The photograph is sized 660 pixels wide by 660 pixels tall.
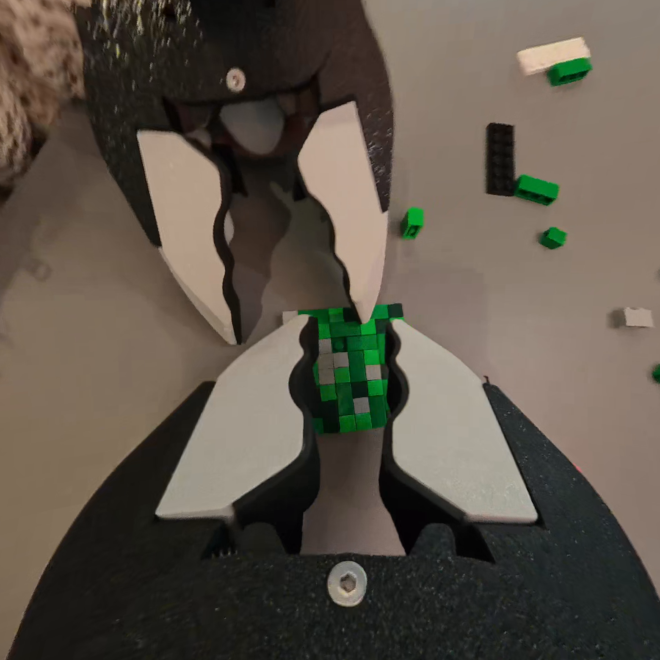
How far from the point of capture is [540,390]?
181 mm

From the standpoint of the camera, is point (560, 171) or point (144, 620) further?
point (560, 171)

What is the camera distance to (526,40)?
9.33 inches

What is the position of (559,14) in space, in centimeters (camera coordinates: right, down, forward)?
(16.3, -22.0, 24.3)

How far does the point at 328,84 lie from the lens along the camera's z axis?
12.3cm

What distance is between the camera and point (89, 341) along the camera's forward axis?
7.14 inches

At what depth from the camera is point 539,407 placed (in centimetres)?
17.9

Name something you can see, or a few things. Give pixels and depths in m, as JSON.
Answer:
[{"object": "white brick", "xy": [553, 55], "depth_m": 0.230}]

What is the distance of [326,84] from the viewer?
123mm

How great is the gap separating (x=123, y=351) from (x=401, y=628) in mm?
181

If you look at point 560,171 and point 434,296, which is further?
point 560,171

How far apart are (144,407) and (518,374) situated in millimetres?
198

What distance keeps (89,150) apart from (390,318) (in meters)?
0.193

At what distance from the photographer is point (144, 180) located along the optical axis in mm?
134

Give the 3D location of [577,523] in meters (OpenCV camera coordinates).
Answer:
(0.045, 0.035, 0.056)

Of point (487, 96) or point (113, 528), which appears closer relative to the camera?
point (113, 528)

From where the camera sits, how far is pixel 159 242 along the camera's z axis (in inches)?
5.67

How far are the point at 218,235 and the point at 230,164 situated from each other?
0.072 m
